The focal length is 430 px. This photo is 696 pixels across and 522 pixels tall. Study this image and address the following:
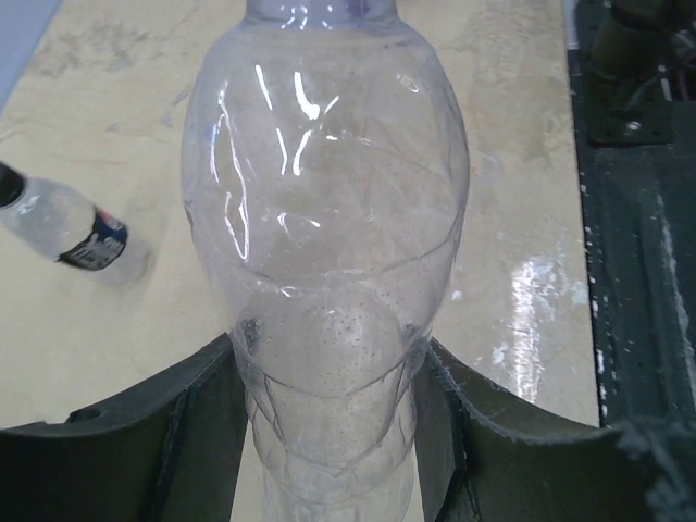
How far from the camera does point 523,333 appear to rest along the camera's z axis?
1.133 feet

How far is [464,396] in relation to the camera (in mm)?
86

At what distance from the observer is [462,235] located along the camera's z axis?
0.39 meters

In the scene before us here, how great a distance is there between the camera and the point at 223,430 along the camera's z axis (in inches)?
4.19

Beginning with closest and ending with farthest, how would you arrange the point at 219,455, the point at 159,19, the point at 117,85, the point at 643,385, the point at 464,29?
1. the point at 219,455
2. the point at 643,385
3. the point at 464,29
4. the point at 117,85
5. the point at 159,19

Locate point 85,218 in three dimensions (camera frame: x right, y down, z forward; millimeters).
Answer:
(-221, -38, 344)

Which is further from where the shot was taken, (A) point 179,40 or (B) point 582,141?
(A) point 179,40

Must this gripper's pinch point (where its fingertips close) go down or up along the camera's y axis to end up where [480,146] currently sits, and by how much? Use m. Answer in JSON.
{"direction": "up", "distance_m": 0.142}

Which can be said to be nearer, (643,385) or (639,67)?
(643,385)

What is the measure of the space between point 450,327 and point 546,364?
7.9 centimetres

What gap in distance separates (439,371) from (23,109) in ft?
2.22

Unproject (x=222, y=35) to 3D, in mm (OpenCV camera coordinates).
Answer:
(-172, -297, 546)

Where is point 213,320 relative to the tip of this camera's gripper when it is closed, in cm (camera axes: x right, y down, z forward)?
(-12.2, 2.7, 24.2)

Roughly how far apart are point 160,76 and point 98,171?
0.15m

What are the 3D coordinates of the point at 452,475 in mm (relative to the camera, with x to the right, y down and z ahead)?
(19, 42, 83)

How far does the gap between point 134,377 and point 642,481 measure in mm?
418

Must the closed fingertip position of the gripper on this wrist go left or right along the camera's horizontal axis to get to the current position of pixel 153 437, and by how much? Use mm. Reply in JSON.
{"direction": "left", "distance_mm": 25}

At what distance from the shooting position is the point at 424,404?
0.11 m

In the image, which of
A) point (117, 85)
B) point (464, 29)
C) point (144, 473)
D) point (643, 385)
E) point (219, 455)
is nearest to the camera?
point (144, 473)

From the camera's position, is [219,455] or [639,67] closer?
[219,455]

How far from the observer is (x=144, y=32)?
1.885ft

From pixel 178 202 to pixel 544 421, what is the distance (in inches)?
17.58

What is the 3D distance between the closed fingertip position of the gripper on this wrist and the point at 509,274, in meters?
0.26

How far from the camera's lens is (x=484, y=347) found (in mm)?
346

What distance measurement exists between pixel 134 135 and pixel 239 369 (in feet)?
1.57

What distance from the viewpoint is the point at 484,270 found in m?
0.37

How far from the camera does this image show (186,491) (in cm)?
8.4
